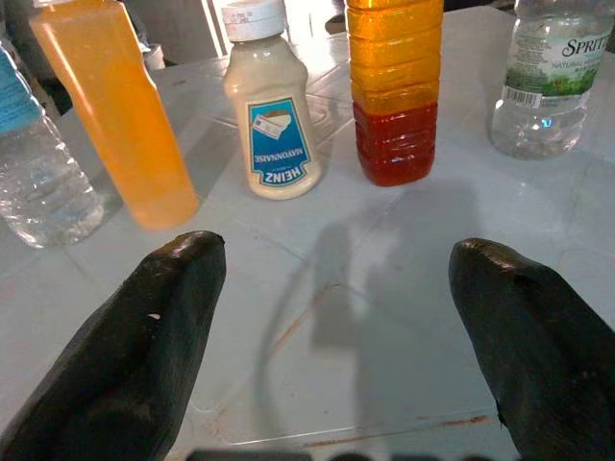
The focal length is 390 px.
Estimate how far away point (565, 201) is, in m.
0.259
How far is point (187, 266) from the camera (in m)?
0.078
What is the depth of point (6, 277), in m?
0.305
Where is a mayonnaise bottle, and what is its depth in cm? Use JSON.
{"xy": [265, 79], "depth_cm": 25.6}
